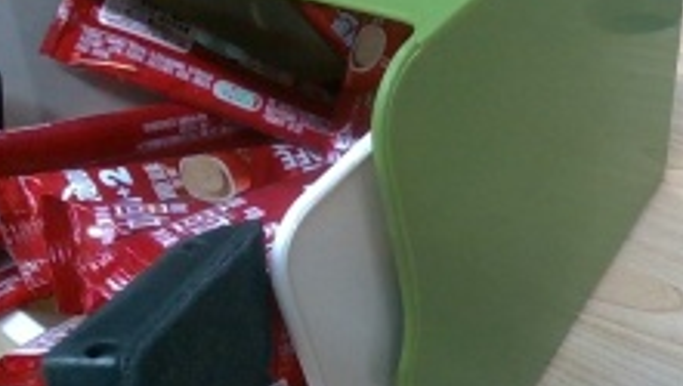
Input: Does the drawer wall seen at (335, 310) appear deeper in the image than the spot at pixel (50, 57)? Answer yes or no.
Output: no
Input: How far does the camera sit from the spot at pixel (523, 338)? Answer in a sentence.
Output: The estimated depth of the spot at pixel (523, 338) from the camera is 16.8cm.
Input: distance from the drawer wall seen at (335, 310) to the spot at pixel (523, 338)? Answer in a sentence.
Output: From the drawer wall seen at (335, 310) to the spot at pixel (523, 338) it is 8.7cm.
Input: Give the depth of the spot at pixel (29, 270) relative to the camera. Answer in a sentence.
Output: The distance from the camera to the spot at pixel (29, 270) is 17.4cm.
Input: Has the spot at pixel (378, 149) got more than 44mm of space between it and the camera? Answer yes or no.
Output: yes
